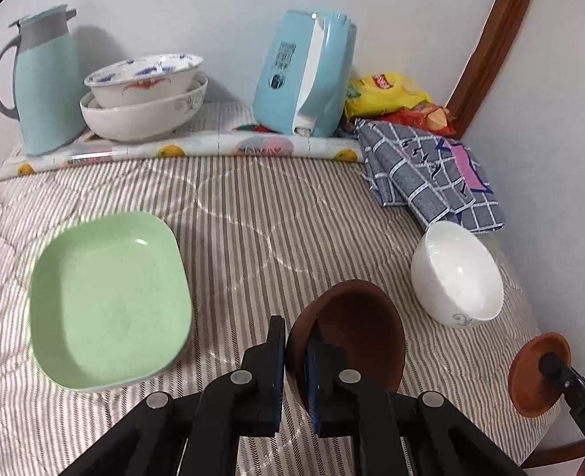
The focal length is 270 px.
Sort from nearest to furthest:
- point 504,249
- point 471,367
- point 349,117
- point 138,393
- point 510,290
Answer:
point 138,393 → point 471,367 → point 510,290 → point 349,117 → point 504,249

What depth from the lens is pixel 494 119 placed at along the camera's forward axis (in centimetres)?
47.0

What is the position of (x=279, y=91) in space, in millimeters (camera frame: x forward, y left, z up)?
(352, 19, 213)

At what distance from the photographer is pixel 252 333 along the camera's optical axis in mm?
214

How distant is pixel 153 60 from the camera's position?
34.8cm

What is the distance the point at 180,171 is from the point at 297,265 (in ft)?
0.626

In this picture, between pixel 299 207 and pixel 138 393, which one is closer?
pixel 138 393

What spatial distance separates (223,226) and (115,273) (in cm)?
12.0

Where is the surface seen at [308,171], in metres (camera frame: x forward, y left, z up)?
(0.367, -0.022, 0.093)

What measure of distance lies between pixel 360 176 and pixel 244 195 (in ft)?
0.589

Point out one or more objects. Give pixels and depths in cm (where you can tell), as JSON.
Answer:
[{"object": "light blue kettle", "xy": [305, 72], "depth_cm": 31.8}, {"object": "pale blue thermos jug", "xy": [43, 81]}, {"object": "folded grey checked cloth", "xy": [429, 169], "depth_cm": 37.6}, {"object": "striped quilted cloth", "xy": [252, 231], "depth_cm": 28.1}, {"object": "dark brown round bowl", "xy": [353, 332], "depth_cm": 12.5}, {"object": "pale green rounded-rectangular plate", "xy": [107, 302], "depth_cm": 18.4}]

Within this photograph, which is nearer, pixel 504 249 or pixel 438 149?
pixel 438 149

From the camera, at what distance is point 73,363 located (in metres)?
0.143

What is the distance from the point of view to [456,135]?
23.22 inches

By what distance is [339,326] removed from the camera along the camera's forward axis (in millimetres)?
126

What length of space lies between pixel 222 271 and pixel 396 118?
0.413 meters

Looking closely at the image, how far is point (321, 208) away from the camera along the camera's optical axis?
0.327m

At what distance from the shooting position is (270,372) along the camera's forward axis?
0.077 m
